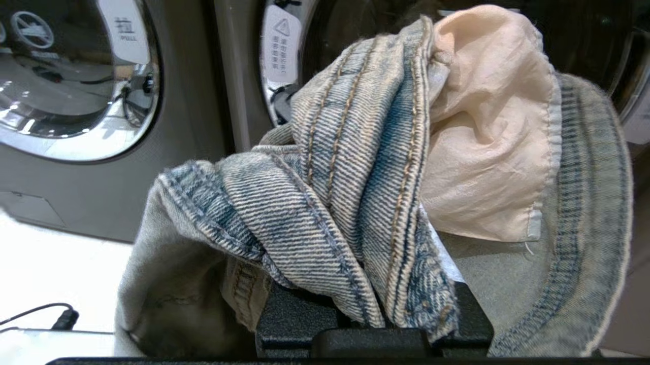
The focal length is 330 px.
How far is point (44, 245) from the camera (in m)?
0.86
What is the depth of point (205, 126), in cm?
60.9
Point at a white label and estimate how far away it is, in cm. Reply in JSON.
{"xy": [283, 28], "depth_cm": 41.9}
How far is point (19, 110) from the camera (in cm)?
61.0
